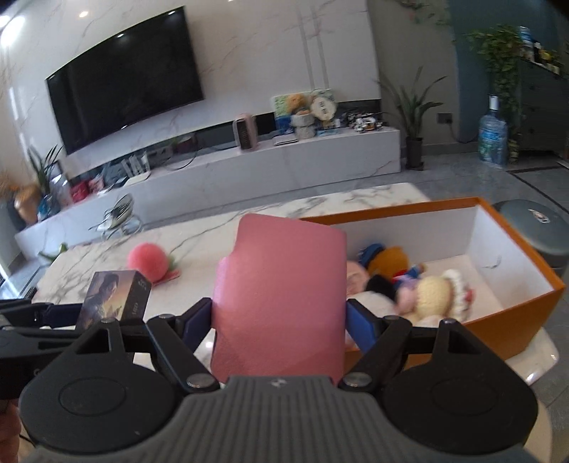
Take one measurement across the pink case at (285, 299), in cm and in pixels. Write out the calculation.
True span ≈ 6.6 cm
Edge pixels: (213, 297), (345, 301)
Span in the image = √((345 - 213)² + (301 - 297)²) = 132 px
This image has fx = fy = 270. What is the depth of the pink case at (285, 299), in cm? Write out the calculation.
Depth = focal length × true span / span in the image = 270 × 6.6 / 132 = 13.5 cm
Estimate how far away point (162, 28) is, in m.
1.146
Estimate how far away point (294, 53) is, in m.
1.435
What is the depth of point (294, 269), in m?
0.131
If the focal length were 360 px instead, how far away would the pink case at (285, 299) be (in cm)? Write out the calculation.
Depth = focal length × true span / span in the image = 360 × 6.6 / 132 = 18.0 cm
